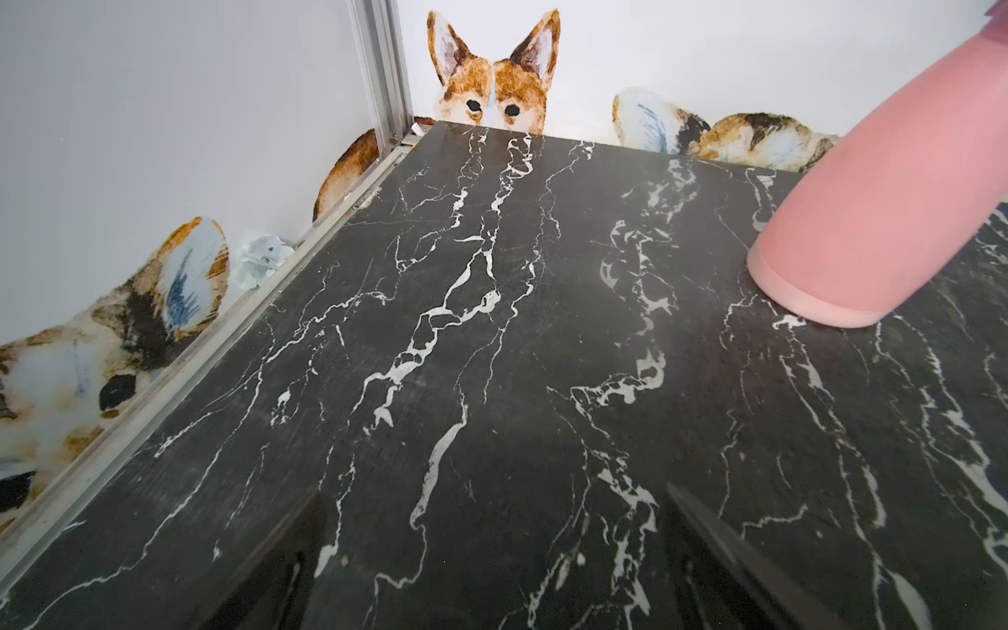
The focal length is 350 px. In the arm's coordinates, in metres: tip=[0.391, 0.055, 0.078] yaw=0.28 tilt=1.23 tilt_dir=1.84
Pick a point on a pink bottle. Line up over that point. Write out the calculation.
Pink bottle: at (904, 189)
Where the gripper would land: (492, 560)
Offset right in the image ≈ 0.199 m
Offset up in the image ≈ 0.125 m
Image right, in the arm's axes = (cos(yaw), sin(yaw)) = (cos(0.28), sin(0.28)) = (0.961, 0.276)
Image up, in the arm's axes = (-sin(yaw), cos(yaw)) = (-0.276, 0.961)
Move = offset right × image right + offset up × image up = 0.199 × (0.961, 0.276) + 0.125 × (-0.276, 0.961) = (0.157, 0.175) m
Goal = tip + move = (0.391, 0.055) + (0.157, 0.175) = (0.548, 0.230) m
Distance to move = √(0.157² + 0.175²) = 0.235 m
Lined up before the move (within 0.02 m)? 0.235 ≥ 0.02, so no
